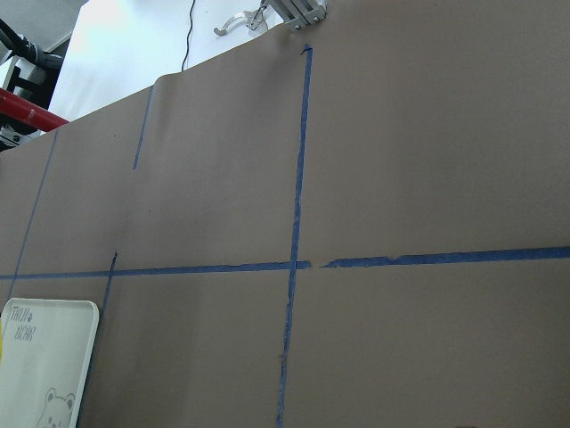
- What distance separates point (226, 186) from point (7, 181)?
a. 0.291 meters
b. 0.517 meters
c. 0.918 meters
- c.
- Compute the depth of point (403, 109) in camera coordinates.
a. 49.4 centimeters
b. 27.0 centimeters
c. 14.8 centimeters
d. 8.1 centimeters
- a.
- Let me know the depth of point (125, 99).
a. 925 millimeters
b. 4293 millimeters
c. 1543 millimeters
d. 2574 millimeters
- a.
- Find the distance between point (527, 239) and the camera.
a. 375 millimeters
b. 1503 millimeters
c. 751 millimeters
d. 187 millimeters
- a.
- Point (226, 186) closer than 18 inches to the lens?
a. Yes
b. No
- b.
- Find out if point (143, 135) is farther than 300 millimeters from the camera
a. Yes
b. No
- a.
